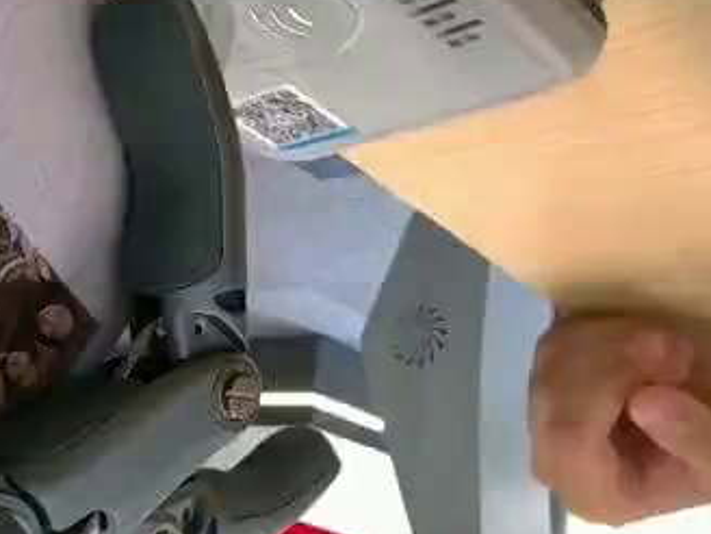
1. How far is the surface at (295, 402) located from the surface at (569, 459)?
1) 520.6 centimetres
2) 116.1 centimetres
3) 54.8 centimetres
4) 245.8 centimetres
4
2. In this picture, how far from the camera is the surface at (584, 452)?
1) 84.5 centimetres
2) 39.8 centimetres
2
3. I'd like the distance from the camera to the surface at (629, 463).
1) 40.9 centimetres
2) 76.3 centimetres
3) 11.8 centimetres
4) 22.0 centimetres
1
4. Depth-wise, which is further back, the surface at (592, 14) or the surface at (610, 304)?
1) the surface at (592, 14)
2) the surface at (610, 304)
2
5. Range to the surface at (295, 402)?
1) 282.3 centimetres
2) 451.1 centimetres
1
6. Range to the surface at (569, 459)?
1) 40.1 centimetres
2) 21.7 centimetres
1
